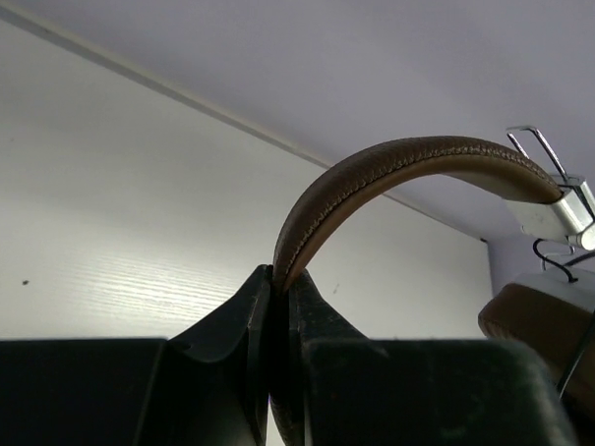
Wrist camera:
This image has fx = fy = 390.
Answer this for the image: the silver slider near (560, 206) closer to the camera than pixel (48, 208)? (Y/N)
Y
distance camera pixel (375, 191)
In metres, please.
0.119 m
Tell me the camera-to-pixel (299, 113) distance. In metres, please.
0.528 m
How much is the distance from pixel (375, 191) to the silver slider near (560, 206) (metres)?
0.077 m
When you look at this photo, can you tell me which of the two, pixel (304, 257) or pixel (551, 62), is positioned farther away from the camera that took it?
Pixel (551, 62)
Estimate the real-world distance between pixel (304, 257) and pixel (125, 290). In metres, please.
0.324 m
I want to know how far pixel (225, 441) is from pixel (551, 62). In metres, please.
0.500 m
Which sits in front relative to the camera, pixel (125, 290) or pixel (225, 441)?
Pixel (225, 441)
